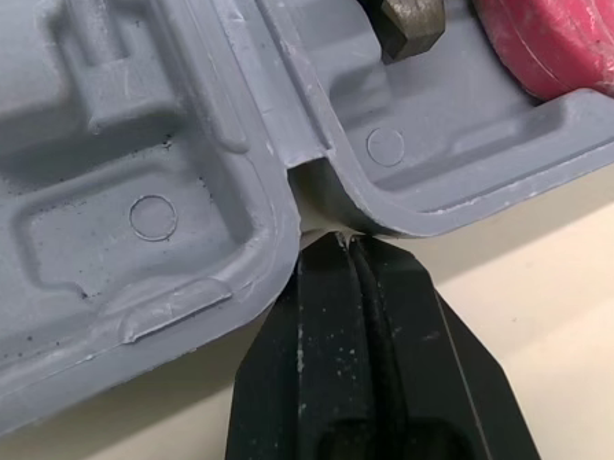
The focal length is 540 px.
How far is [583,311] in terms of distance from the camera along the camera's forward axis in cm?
11.3

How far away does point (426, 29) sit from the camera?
0.320ft

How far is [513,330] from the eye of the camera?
0.11 m

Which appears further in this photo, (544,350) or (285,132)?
(544,350)

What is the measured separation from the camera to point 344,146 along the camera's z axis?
0.09m

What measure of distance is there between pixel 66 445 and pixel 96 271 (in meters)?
0.03

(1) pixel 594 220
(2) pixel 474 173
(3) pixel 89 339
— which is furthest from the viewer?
(1) pixel 594 220

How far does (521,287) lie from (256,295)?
6.1 cm

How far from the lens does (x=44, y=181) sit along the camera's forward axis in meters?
0.09

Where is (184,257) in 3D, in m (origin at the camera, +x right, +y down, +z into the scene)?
(-0.020, 0.005, 0.089)

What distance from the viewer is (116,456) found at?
0.282 feet

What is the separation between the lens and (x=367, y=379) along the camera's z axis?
63mm

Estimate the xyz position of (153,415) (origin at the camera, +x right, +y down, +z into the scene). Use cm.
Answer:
(-2.5, 3.0, 8.9)

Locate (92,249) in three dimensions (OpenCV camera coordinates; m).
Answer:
(-0.035, 0.003, 0.087)

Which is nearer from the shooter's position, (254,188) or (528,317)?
(254,188)

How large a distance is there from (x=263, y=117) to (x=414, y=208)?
0.03 m

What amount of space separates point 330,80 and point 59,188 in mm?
48

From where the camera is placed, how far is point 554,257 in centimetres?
11.4

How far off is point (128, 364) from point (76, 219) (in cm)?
2.8

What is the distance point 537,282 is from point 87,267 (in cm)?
8.7

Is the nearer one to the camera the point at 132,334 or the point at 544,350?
the point at 132,334

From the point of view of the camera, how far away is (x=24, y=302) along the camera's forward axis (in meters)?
0.08

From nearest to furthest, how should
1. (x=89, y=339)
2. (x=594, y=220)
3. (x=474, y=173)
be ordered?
(x=89, y=339) → (x=474, y=173) → (x=594, y=220)
